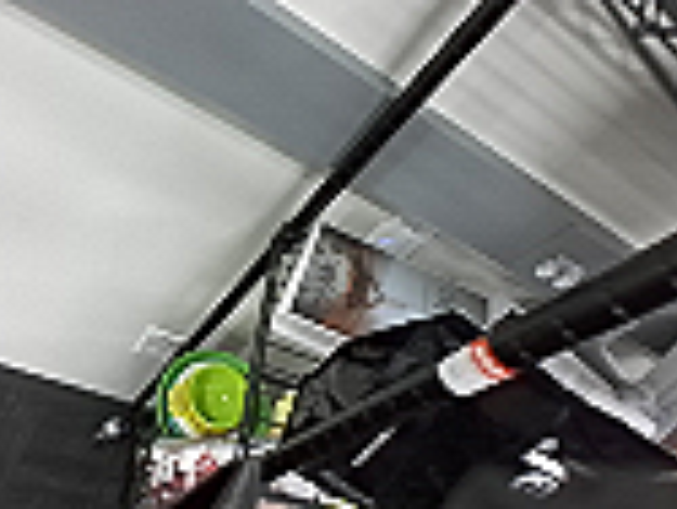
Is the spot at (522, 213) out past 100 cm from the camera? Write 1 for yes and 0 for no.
0

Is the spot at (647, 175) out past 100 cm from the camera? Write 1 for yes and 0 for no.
0

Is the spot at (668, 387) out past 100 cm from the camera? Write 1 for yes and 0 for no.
0

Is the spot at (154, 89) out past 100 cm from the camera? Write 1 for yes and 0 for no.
0

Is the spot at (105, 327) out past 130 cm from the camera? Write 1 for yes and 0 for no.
0

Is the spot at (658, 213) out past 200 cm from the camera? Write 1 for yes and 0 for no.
0

